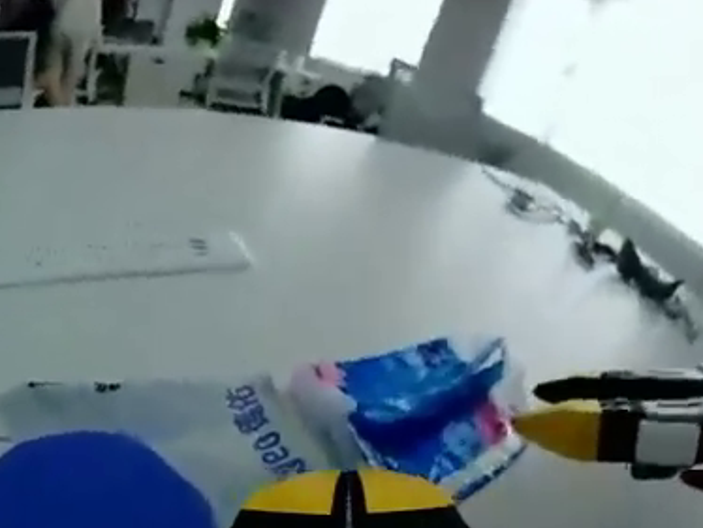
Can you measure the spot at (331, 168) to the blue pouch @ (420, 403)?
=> 19.3 in
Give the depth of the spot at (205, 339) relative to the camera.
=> 9.0 in
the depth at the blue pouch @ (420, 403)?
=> 7.7 in
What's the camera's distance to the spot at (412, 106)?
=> 47.7 in
